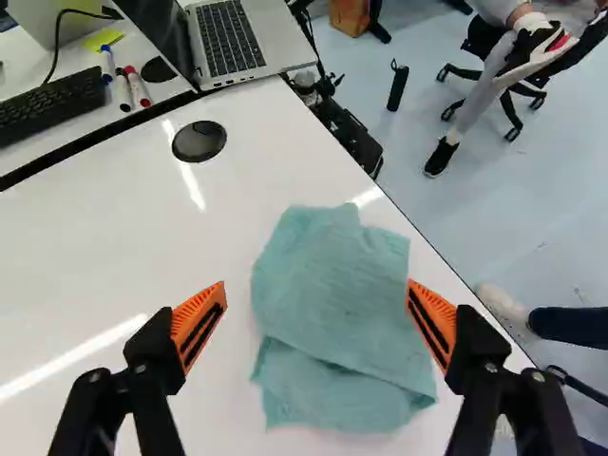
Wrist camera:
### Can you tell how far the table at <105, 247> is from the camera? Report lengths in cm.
Estimated at 30.3 centimeters.

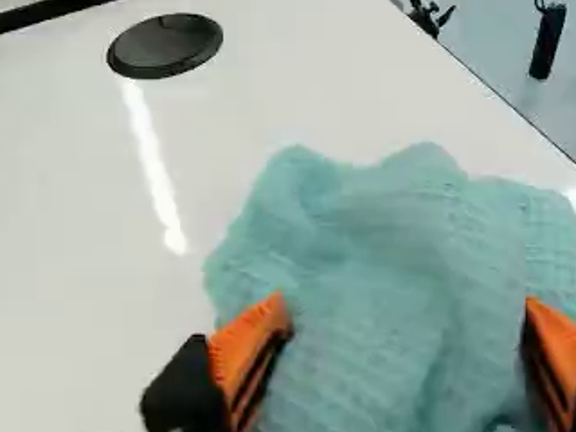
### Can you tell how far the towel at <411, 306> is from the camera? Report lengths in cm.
Estimated at 15.7 centimeters.

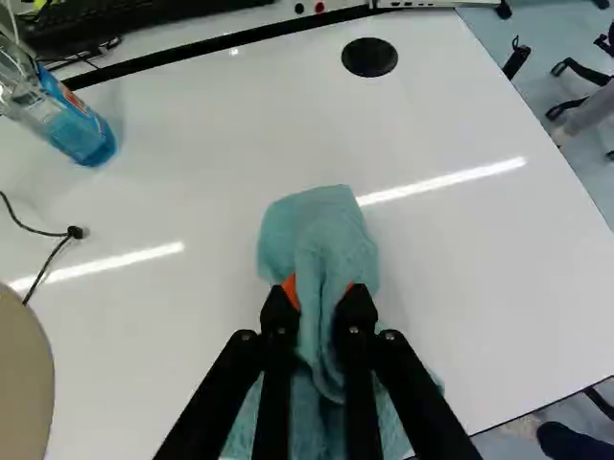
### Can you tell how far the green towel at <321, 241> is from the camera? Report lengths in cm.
Estimated at 14.0 centimeters.

